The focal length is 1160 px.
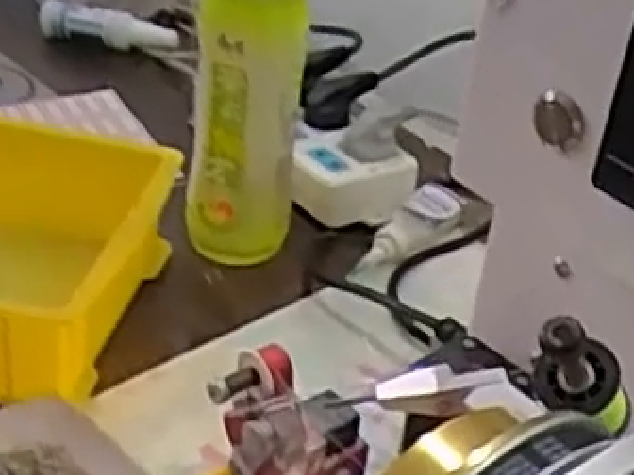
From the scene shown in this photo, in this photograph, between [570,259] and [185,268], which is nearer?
[570,259]

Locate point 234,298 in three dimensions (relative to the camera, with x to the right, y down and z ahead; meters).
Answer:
(-0.050, 0.037, 0.699)

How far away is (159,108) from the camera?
0.914m

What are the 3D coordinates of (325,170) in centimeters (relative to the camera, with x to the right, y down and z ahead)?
(0.6, -4.5, 78.3)

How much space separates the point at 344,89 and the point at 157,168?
0.204m

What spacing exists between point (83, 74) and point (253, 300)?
34.1cm

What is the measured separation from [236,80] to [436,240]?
7.79 inches

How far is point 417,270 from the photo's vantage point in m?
0.765

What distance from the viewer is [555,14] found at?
39.3cm

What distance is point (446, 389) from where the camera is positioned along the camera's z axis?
0.384 metres

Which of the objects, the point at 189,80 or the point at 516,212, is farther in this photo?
the point at 189,80

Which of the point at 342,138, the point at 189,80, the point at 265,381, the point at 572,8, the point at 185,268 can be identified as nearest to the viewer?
the point at 572,8

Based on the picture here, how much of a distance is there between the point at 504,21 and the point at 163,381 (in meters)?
0.304

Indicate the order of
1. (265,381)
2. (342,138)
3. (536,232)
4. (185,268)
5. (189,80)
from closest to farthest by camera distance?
(265,381), (536,232), (185,268), (342,138), (189,80)

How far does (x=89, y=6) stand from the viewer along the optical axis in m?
0.956

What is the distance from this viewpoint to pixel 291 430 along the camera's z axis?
0.410 m

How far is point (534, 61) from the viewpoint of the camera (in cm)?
41.9

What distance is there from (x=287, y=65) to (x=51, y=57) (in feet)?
1.242

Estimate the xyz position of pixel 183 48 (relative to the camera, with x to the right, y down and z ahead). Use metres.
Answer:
(-0.110, -0.156, 0.957)

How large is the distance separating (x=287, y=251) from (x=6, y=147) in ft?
0.609

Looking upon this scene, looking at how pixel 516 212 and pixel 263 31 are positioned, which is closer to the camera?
pixel 516 212

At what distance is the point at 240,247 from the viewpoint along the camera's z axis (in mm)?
729

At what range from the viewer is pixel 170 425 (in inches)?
24.07
